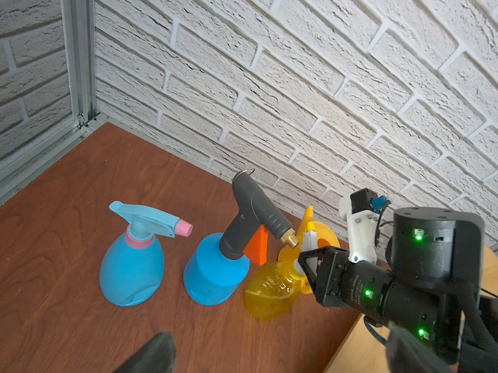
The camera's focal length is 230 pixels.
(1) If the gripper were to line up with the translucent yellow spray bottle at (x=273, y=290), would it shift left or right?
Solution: For alignment with the translucent yellow spray bottle at (x=273, y=290), the direction of travel is left.
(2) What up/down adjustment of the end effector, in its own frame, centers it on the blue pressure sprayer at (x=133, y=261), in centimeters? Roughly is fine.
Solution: The up/down offset of the blue pressure sprayer at (x=133, y=261) from the tool axis, in the end effector's frame, is 10 centimeters down.
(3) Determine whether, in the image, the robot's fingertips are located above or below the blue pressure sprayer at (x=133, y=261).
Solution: The robot's fingertips appear below the blue pressure sprayer at (x=133, y=261) in the image.
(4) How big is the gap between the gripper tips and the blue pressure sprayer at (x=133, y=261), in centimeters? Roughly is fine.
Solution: Measured at the fingertips, my distance to the blue pressure sprayer at (x=133, y=261) is 27 centimeters.
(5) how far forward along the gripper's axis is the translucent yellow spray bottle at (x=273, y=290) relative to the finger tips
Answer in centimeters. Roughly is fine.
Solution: In the gripper's forward direction, the gap from the tips to the translucent yellow spray bottle at (x=273, y=290) measures 26 centimeters.
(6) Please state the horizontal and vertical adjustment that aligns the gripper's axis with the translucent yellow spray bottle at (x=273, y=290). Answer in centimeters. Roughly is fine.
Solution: In the tool frame, pointing the fingers straight at the translucent yellow spray bottle at (x=273, y=290) calls for a shift of 2 centimeters to the left and 24 centimeters down.
